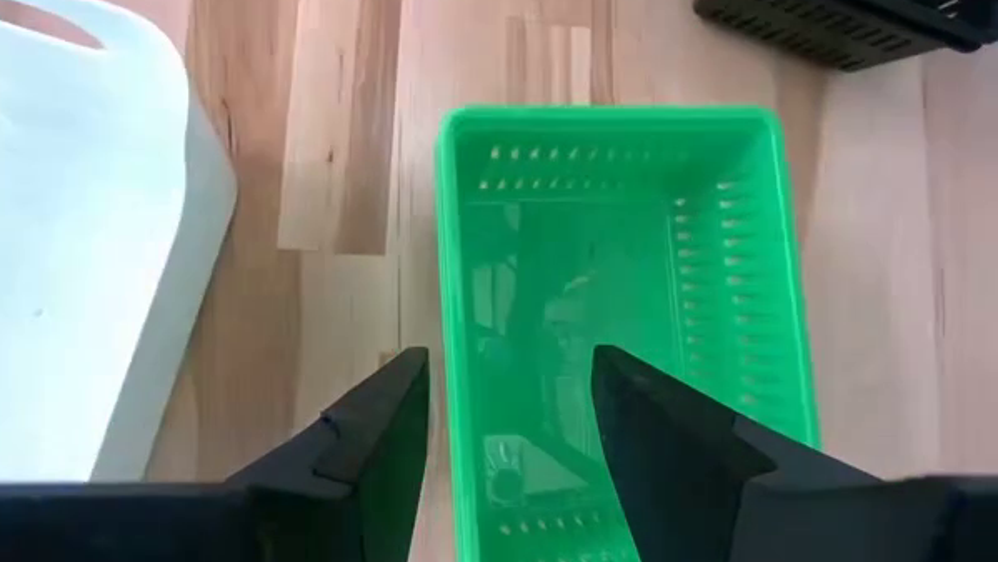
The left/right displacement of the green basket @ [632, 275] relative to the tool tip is 61 mm right.
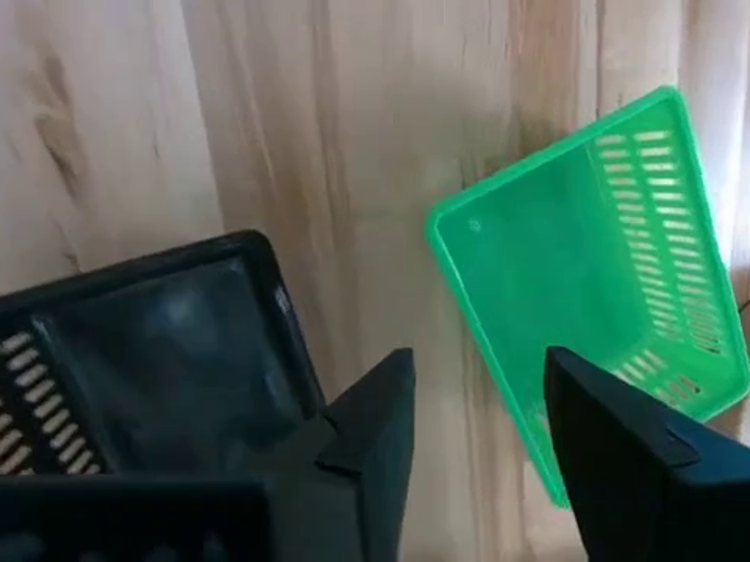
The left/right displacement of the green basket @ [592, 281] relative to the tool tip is 73 mm right.
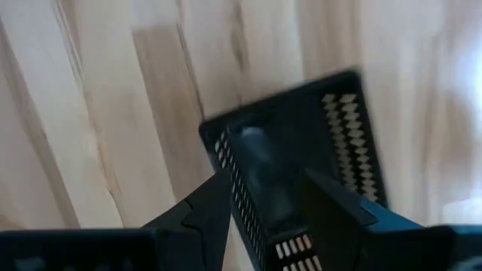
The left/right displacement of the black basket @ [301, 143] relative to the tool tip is 40 mm right.
